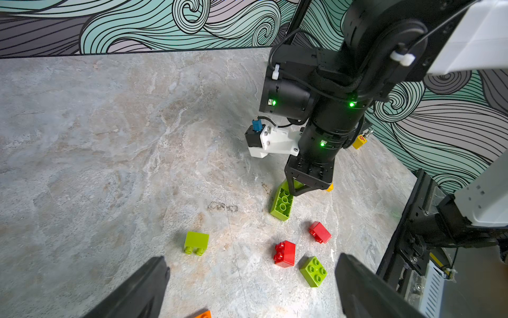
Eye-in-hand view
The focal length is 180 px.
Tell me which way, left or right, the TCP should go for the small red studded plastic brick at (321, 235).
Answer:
It's right for the small red studded plastic brick at (321, 235).
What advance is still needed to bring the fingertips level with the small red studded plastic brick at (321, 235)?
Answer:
The small red studded plastic brick at (321, 235) is 17.5 centimeters ahead.
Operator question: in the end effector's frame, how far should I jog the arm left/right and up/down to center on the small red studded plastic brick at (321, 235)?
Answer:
In the end effector's frame, pointing the fingers straight at the small red studded plastic brick at (321, 235) calls for a shift of 13.2 centimeters to the right and 17.6 centimeters down.
